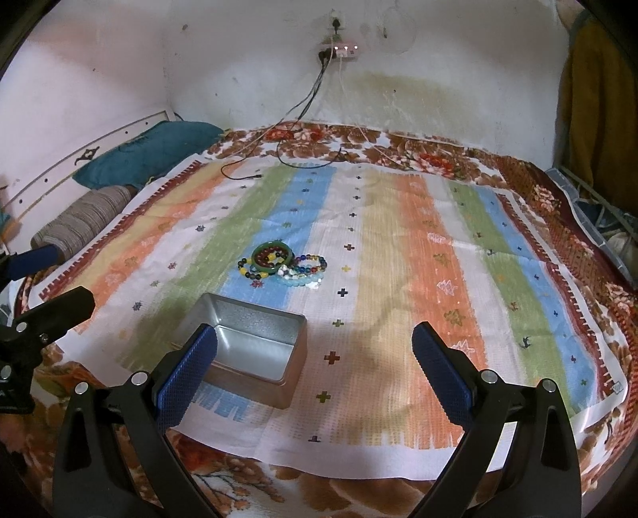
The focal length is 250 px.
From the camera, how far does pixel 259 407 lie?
0.237m

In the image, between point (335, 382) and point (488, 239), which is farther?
point (488, 239)

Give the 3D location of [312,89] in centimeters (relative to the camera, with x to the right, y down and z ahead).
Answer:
(-2.6, -76.5, 90.4)

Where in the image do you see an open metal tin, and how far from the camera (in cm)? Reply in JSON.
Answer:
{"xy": [249, 351], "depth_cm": 30.0}

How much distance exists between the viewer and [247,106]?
1.003 m

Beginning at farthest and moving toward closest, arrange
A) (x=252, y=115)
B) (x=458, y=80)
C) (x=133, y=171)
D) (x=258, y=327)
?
(x=252, y=115) > (x=458, y=80) > (x=133, y=171) > (x=258, y=327)

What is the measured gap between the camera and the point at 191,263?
423mm

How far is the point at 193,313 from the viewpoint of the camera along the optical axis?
0.910 ft

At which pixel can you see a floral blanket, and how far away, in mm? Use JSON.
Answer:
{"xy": [399, 148], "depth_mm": 881}

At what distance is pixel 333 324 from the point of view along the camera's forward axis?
33.8 centimetres

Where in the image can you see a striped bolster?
(86, 219)

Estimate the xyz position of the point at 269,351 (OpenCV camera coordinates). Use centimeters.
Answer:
(-6.4, 11.9, 30.1)

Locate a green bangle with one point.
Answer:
[273, 256]

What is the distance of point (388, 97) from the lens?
860 millimetres

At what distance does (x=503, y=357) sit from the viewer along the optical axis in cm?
27.3

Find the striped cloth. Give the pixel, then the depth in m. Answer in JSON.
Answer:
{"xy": [399, 255], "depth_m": 0.449}

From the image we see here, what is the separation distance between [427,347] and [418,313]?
0.911ft

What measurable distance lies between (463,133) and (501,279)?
2.706 feet

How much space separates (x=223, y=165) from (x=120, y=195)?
1.317 feet

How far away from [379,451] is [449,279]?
32.2cm

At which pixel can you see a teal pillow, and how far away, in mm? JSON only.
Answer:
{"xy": [148, 157], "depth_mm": 708}

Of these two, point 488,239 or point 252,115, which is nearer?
point 488,239

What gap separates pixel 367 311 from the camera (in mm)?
353
